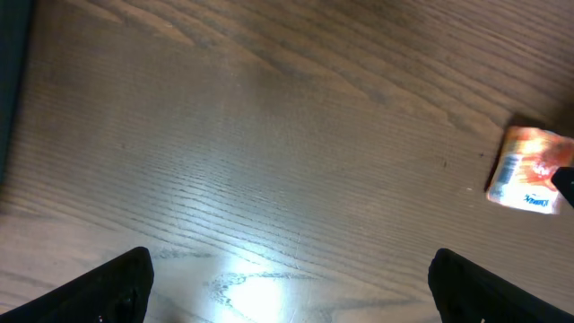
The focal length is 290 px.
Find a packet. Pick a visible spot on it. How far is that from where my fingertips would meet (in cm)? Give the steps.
Where the fingertips would meet: at (286, 265), depth: about 9.5 cm
Packet: at (536, 152), depth: about 26.2 cm
Ahead = object depth - fingertip depth = 26.2 - 9.5 = 16.7 cm
Right of the fingertips: about 22.6 cm
Down from the fingertips: about -4.2 cm
Straight-line distance = sqrt(ahead^2 + right^2 + down^2) = sqrt(16.7^2 + 22.6^2 + (-4.2)^2) = 28.4 cm
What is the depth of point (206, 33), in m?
0.247
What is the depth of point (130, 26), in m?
0.242
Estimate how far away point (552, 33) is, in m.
0.269
